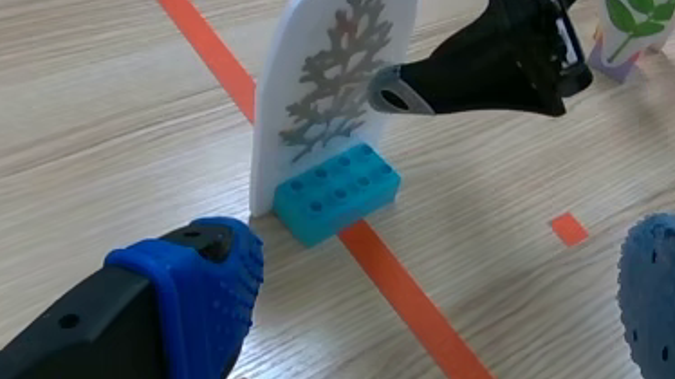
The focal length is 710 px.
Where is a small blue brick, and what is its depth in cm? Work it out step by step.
Pixel: (320, 201)
Edge pixels: (284, 221), (390, 167)
Apparent size = √((390 - 284)² + (221 - 167)²) = 119 px
True size ≈ 6.7 cm
Distance = focal length · true size / apparent size = 710 · 6.7 / 119 = 40.0 cm
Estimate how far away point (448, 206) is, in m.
0.418
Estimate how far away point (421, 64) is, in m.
0.303
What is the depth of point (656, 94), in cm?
52.8
